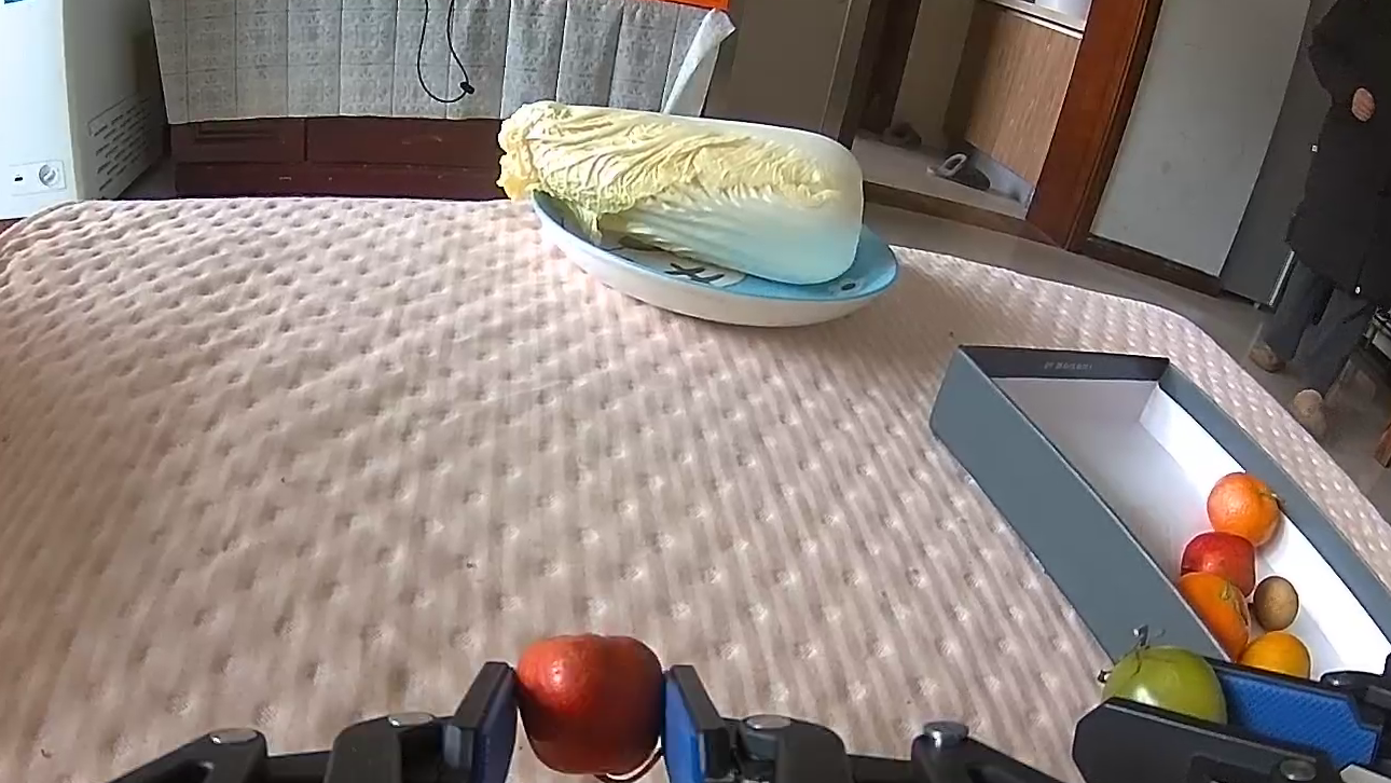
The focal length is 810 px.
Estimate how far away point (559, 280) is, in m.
0.40
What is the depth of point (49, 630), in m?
0.19
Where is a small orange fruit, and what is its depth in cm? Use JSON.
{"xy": [1212, 595], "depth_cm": 22.5}
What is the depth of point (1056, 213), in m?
2.37
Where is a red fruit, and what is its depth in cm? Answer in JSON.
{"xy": [589, 694], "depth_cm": 14.3}
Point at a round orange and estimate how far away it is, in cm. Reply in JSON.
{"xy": [1241, 508], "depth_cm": 29.1}
